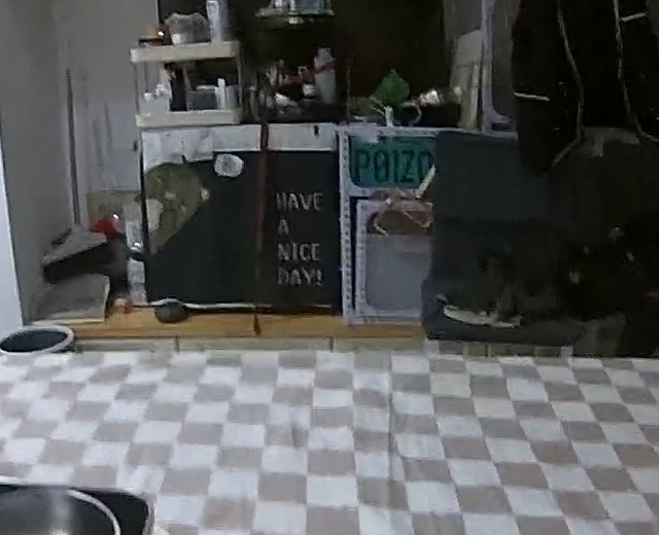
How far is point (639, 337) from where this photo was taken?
1859 mm

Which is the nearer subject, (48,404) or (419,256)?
(48,404)

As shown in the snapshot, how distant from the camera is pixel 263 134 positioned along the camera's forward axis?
7.410 ft

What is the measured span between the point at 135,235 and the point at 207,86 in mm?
561

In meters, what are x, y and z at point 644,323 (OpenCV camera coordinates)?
(0.813, 0.119, 1.863)

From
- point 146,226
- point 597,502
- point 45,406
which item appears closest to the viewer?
point 597,502

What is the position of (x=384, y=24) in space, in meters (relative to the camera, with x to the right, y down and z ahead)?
(0.190, -0.803, 2.430)

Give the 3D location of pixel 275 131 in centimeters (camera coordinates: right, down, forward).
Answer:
(-15.4, -40.7, 225.3)

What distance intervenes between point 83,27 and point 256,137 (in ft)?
2.752

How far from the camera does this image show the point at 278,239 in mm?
2328

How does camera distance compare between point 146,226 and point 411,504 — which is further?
point 146,226

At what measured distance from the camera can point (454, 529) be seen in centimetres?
51.3

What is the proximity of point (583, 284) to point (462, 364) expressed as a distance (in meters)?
1.308

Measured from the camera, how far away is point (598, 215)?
6.804 ft

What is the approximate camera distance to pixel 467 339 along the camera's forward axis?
72.83 inches

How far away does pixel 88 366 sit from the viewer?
0.790 m

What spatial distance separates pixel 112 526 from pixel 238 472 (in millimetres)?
226

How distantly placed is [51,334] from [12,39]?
0.966 m

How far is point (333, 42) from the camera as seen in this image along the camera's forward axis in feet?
7.627

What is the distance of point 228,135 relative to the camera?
2.270 meters

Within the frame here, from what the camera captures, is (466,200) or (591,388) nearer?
(591,388)

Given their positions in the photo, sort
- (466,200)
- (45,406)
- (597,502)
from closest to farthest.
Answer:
(597,502), (45,406), (466,200)

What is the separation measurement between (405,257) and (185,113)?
2.565 ft
